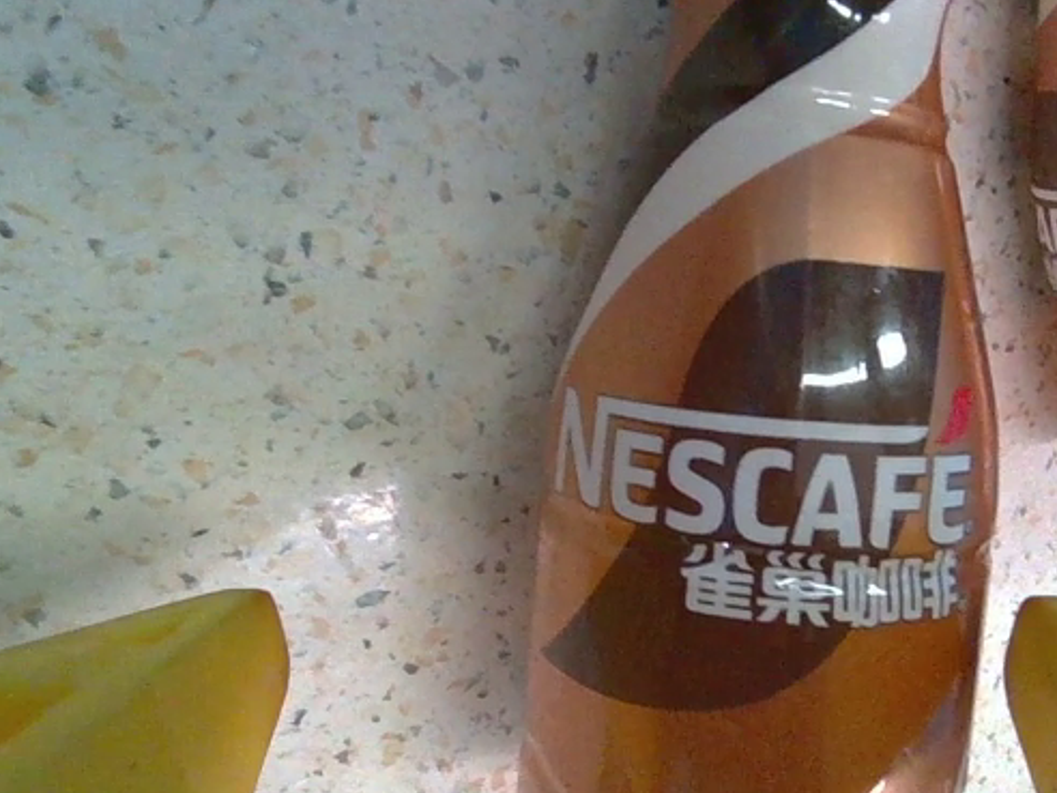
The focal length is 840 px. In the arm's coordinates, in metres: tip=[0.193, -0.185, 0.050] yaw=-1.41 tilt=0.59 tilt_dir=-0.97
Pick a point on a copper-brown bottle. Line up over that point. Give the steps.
Copper-brown bottle: pixel (783, 465)
Spot straight below the gripper: (642, 641)
Offset right in the image ~ 0.011 m
Offset up in the image ~ 0.023 m
Image right, in the arm's axes = (cos(yaw), sin(yaw)) = (cos(-1.41), sin(-1.41)) = (0.160, -0.987)
Image up, in the arm's axes = (-sin(yaw), cos(yaw)) = (0.987, 0.160)
Move = offset right * image right + offset up * image up = 0.011 * (0.160, -0.987) + 0.023 * (0.987, 0.160) = (0.024, -0.007) m
Target = tip + move = (0.193, -0.185) + (0.024, -0.007) = (0.217, -0.192) m
Length of the move = sqrt(0.024**2 + (-0.007)**2) = 0.025 m
Lined up already (within 0.02 m)? 0.025 >= 0.02, so no
